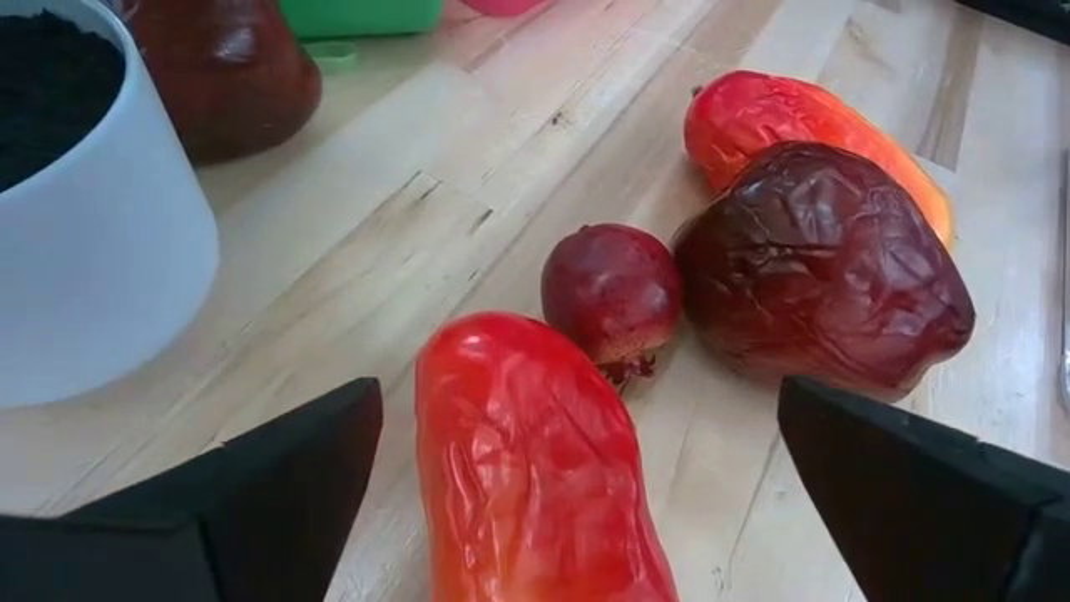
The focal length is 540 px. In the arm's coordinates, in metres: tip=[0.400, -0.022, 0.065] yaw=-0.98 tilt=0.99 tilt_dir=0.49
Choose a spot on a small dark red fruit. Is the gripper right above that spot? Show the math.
Small dark red fruit: at (614, 296)
Spot straight below the gripper: (570, 437)
Error right in the image ≈ 0.018 m
Error up in the image ≈ 0.053 m
Image right, in the arm's axes = (cos(yaw), sin(yaw)) = (cos(-0.98), sin(-0.98)) = (0.557, -0.830)
Image up, in the arm's axes = (-sin(yaw), cos(yaw)) = (0.830, 0.557)
Move = error right × image right + error up × image up = 0.018 × (0.557, -0.830) + 0.053 × (0.830, 0.557) = (0.054, 0.015) m
Target = tip + move = (0.400, -0.022) + (0.054, 0.015) = (0.454, -0.007) m
Length of the move = √(0.054² + 0.015²) = 0.056 m
Lined up (within 0.02 m)? 0.056 ≥ 0.02, so no
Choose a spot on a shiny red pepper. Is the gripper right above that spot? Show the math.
Shiny red pepper: at (535, 469)
Spot straight below the gripper: (570, 437)
Error right in the image ≈ -0.007 m
Error up in the image ≈ -0.007 m
Image right, in the arm's axes = (cos(yaw), sin(yaw)) = (cos(-0.98), sin(-0.98)) = (0.557, -0.830)
Image up, in the arm's axes = (-sin(yaw), cos(yaw)) = (0.830, 0.557)
Move = error right × image right + error up × image up = -0.007 × (0.557, -0.830) + (-0.007) × (0.830, 0.557) = (-0.010, 0.002) m
Target = tip + move = (0.400, -0.022) + (-0.010, 0.002) = (0.390, -0.020) m
Length of the move = √((-0.010)² + 0.002²) = 0.010 m
Lined up (within 0.02 m)? 0.010 < 0.02, so yes
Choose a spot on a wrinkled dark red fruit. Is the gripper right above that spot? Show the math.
Wrinkled dark red fruit: at (820, 270)
Spot straight below the gripper: (570, 437)
Error right in the image ≈ 0.072 m
Error up in the image ≈ 0.050 m
Image right, in the arm's axes = (cos(yaw), sin(yaw)) = (cos(-0.98), sin(-0.98)) = (0.557, -0.830)
Image up, in the arm's axes = (-sin(yaw), cos(yaw)) = (0.830, 0.557)
Move = error right × image right + error up × image up = 0.072 × (0.557, -0.830) + 0.050 × (0.830, 0.557) = (0.082, -0.032) m
Target = tip + move = (0.400, -0.022) + (0.082, -0.032) = (0.482, -0.054) m
Length of the move = √(0.082² + (-0.032)²) = 0.088 m
Lined up (within 0.02 m)? 0.088 ≥ 0.02, so no
